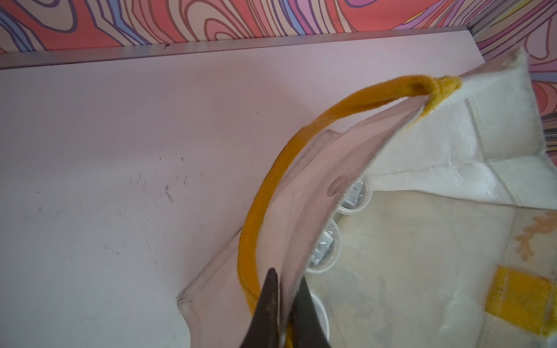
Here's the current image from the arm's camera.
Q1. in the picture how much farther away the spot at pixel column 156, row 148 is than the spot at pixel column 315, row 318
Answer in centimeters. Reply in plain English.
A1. Along the optical axis, the spot at pixel column 156, row 148 is offset behind the spot at pixel column 315, row 318 by 22 cm.

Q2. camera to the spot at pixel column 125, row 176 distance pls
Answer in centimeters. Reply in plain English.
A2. By my estimate, the spot at pixel column 125, row 176 is 26 cm from the camera.

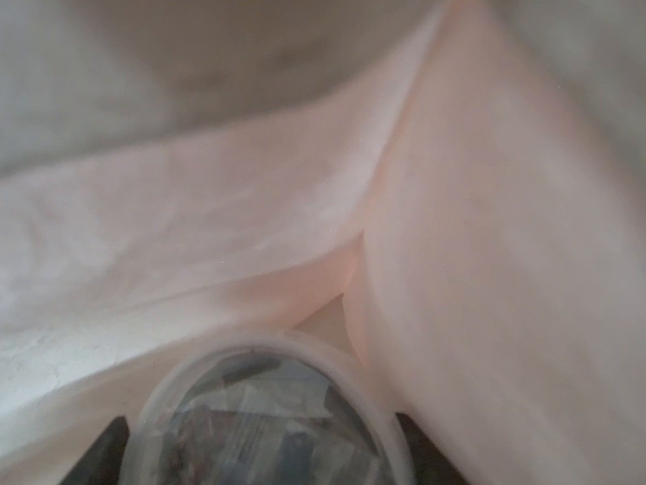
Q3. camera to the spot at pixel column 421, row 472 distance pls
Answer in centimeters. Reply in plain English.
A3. By my estimate, the spot at pixel column 421, row 472 is 8 cm from the camera.

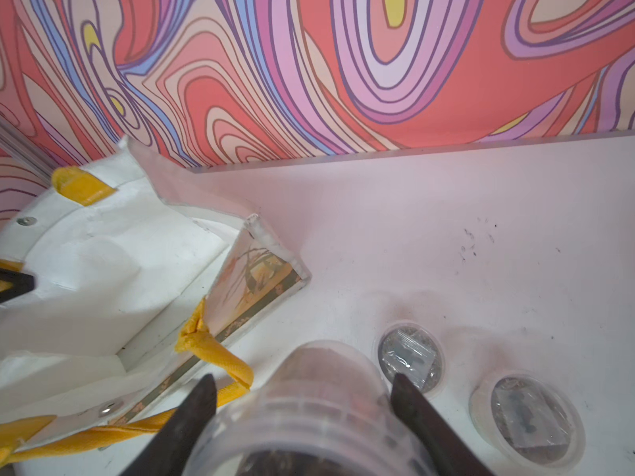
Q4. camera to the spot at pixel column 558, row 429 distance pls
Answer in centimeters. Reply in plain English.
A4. By my estimate, the spot at pixel column 558, row 429 is 23 cm from the camera.

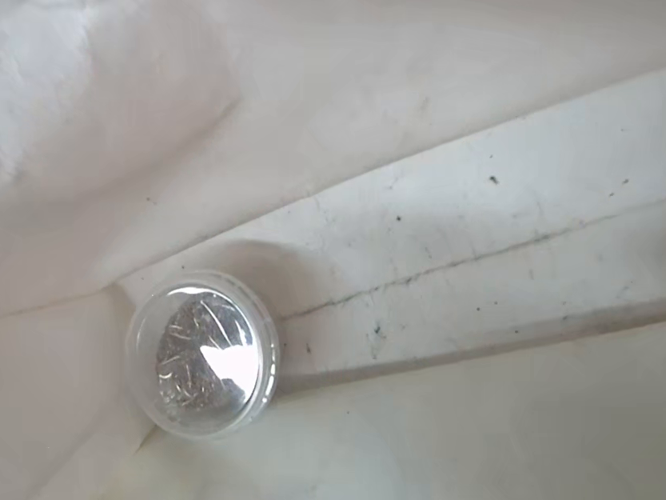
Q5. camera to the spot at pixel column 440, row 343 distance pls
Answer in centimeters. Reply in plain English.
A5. By my estimate, the spot at pixel column 440, row 343 is 28 cm from the camera.

